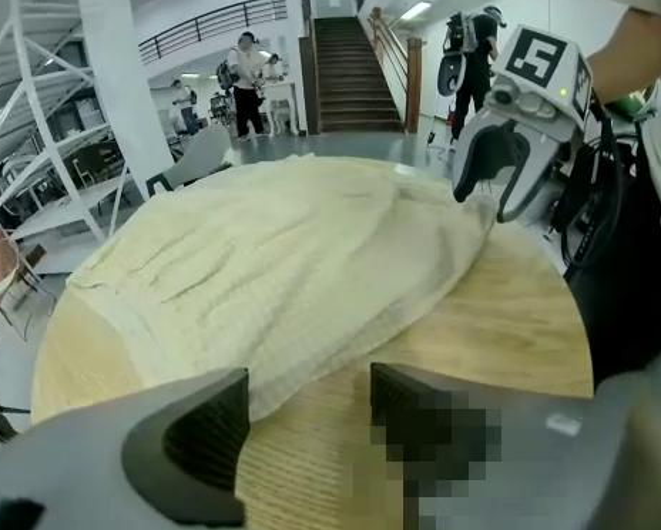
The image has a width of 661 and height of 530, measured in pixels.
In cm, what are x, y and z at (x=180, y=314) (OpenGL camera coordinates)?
(-11.4, -3.8, -13.9)

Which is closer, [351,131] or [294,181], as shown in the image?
[294,181]

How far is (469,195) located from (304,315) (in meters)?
0.261

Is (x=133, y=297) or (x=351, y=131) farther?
(x=351, y=131)

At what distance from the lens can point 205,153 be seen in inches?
37.16

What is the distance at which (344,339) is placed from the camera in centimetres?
12.8

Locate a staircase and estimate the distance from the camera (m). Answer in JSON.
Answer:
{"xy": [349, 76], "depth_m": 2.999}

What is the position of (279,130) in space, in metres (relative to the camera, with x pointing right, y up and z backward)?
(-0.707, 2.017, -2.854)

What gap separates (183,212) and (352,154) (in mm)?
2164

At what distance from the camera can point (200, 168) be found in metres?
0.984

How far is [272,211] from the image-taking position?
0.764ft

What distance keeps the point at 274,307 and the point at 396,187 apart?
0.221 meters

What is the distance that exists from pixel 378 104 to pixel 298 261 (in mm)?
3683

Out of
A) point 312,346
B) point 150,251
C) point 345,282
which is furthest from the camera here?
point 150,251

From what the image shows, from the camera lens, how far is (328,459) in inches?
3.25

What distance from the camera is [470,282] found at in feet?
0.501

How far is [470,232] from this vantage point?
198 millimetres

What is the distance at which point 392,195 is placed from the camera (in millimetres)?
255
